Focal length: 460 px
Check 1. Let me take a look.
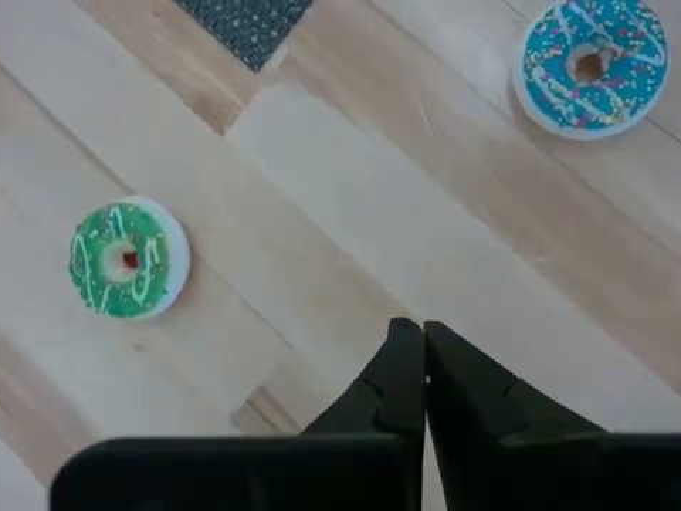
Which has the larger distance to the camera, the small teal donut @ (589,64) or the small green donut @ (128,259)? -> The small green donut.
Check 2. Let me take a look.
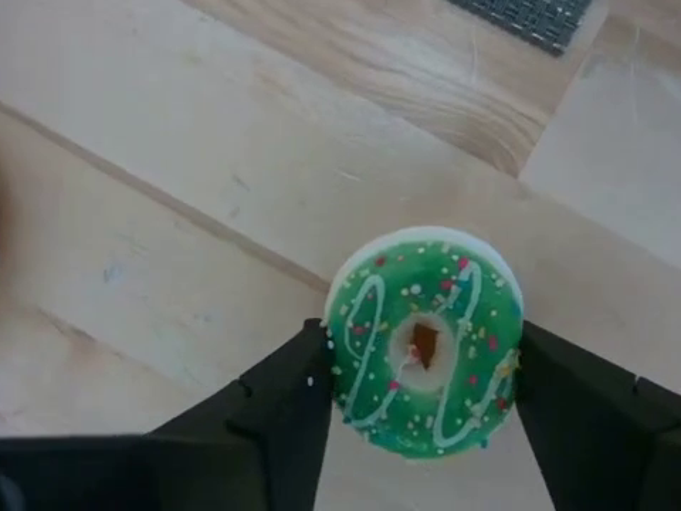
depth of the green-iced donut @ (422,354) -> About 10 cm.
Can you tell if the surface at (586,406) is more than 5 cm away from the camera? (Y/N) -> Y.
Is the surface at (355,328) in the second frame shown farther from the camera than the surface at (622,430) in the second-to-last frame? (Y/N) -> N.
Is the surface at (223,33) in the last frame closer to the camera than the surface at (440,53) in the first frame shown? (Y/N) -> Y.
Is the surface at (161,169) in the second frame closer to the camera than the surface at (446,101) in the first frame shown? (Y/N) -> Y.
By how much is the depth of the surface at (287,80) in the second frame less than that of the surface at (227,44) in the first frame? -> 8 cm.
